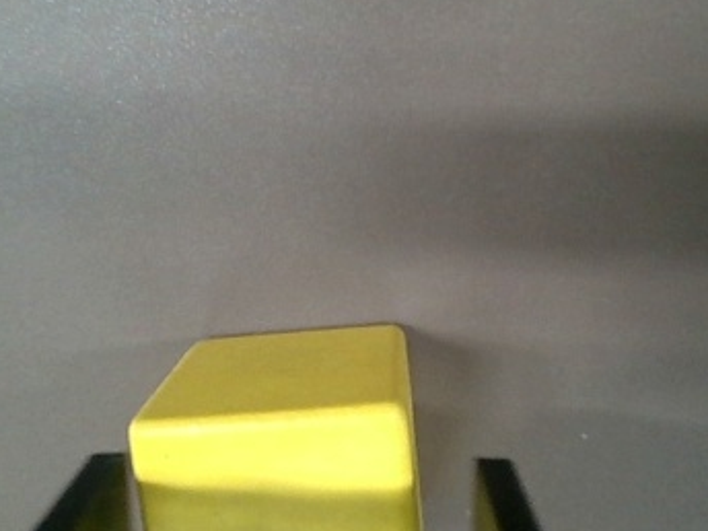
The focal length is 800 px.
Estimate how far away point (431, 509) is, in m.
0.19
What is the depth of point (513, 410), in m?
0.18
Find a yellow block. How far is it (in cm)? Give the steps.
Position in the image: (274, 439)
Endpoints: (142, 512), (417, 491)
Apparent span = √((417 − 142)² + (512 − 491)²) = 276 px
True span ≈ 4.8 cm
Distance from the camera = focal length × true span / apparent span = 800 × 4.8 / 276 = 13.9 cm
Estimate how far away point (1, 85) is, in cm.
17.9
